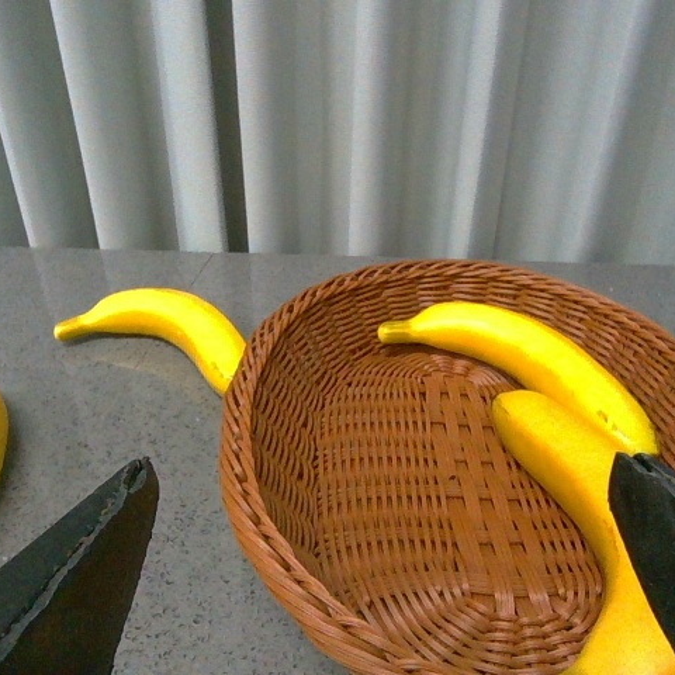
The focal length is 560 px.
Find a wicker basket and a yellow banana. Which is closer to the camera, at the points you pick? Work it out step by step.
Wicker basket: at (409, 544), depth ≈ 27.3 cm
Yellow banana: at (540, 357), depth ≈ 35.5 cm
Compare the depths: 27.3 < 35.5
Closer: wicker basket
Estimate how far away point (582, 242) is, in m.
0.648
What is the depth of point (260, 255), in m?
0.638
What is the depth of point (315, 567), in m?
0.255
